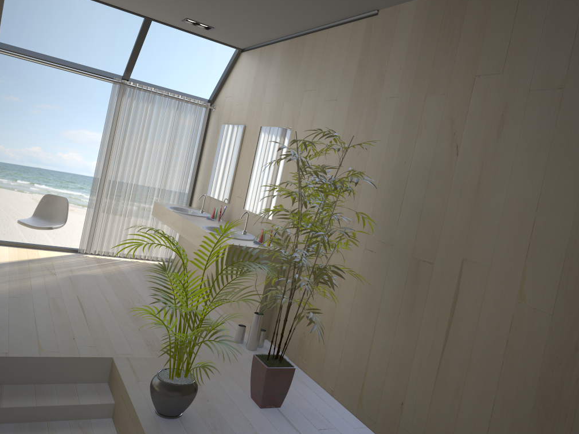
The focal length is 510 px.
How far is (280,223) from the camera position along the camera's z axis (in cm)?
451

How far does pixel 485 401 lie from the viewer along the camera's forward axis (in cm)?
252

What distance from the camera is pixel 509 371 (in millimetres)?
2426

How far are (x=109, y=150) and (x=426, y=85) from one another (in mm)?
4031

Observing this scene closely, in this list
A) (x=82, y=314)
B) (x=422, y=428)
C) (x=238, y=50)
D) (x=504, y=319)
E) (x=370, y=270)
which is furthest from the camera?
(x=238, y=50)

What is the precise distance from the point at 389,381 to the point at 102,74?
15.3 feet

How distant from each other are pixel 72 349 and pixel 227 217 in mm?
2419

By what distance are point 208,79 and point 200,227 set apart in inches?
483

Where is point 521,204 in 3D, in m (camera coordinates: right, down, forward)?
(1.13, -0.06, 2.48)

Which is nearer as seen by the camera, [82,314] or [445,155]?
[445,155]

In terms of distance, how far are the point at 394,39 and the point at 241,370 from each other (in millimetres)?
2564

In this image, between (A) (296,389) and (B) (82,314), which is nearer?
(A) (296,389)

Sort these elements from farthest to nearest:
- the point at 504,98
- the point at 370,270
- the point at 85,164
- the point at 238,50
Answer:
the point at 85,164 → the point at 238,50 → the point at 370,270 → the point at 504,98

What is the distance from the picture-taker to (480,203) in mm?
2689

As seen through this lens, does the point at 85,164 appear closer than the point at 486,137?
No

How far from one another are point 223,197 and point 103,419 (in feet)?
9.58

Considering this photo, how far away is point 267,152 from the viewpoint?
16.2 ft

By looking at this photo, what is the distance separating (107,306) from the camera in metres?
4.37

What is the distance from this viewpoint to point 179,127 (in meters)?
6.25

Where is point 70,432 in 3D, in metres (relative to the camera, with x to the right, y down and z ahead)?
(-1.23, 1.21, 2.94)

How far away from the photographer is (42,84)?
572 inches

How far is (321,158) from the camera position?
4077 mm

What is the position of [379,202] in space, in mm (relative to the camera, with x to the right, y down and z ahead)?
(599, -99, 3391)
